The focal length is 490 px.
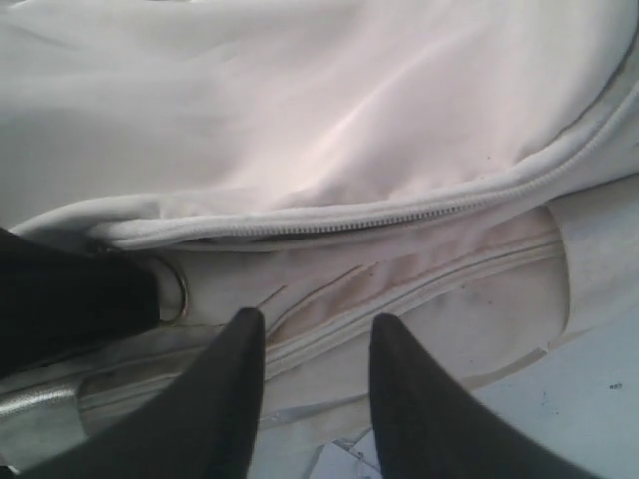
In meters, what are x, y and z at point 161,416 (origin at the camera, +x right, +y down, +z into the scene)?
(-0.023, 0.029, 0.072)

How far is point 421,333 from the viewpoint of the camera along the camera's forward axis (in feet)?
0.57

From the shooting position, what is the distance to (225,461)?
0.08 m

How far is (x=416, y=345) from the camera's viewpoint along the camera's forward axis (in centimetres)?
10.0

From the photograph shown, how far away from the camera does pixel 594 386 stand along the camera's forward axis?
298 millimetres

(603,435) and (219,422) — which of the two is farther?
(603,435)

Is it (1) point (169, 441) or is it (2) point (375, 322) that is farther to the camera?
(2) point (375, 322)

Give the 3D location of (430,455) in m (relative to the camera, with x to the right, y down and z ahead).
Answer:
(0.015, 0.032, 0.068)

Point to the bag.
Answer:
(301,120)

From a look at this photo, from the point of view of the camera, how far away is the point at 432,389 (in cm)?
8.4

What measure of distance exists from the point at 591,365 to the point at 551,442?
0.05 metres

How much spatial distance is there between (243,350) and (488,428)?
0.147 feet

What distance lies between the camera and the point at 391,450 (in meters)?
0.09

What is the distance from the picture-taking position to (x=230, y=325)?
106 millimetres

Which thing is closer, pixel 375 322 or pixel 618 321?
pixel 375 322

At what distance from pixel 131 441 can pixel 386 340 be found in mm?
53

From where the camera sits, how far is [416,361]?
93 millimetres

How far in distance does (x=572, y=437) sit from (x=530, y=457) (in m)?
0.28

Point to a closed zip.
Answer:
[400, 216]
